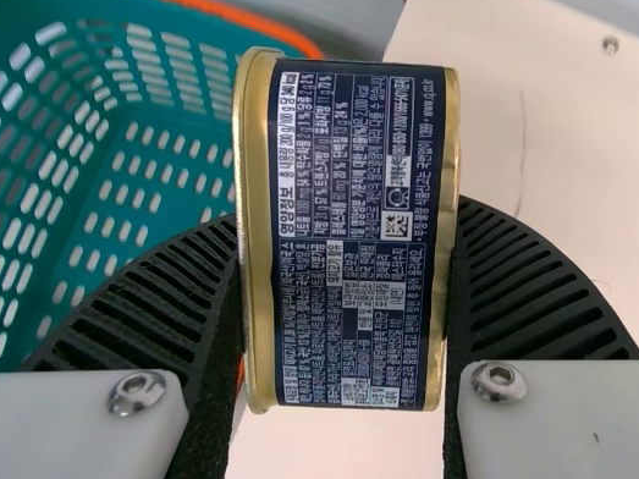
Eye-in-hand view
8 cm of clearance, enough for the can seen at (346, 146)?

Yes

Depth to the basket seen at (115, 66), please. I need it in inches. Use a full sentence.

The camera is separated from the basket seen at (115, 66) by 18.5 in.

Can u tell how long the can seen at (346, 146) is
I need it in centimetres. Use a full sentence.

Measured end to end, the can seen at (346, 146) is approximately 8.1 cm.

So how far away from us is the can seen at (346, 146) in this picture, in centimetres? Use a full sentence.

The can seen at (346, 146) lies at roughly 10.1 cm from the camera.

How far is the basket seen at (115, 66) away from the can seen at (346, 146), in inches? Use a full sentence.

The segment joining the basket seen at (115, 66) and the can seen at (346, 146) has a length of 18.4 in.

